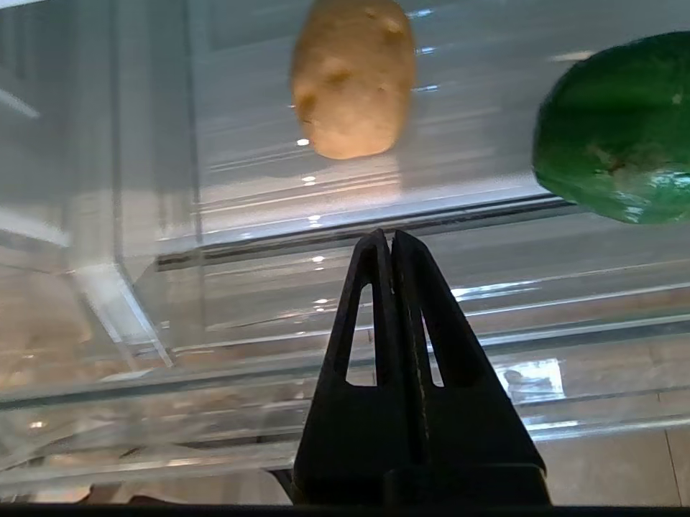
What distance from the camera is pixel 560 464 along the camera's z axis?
37.21 inches

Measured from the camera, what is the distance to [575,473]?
938 mm

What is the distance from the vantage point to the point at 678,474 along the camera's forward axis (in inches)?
35.81

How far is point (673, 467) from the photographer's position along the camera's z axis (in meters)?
0.91

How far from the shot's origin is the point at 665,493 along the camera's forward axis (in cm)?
90.8

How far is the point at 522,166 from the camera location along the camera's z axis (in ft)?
0.80

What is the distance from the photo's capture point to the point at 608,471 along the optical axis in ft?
3.05
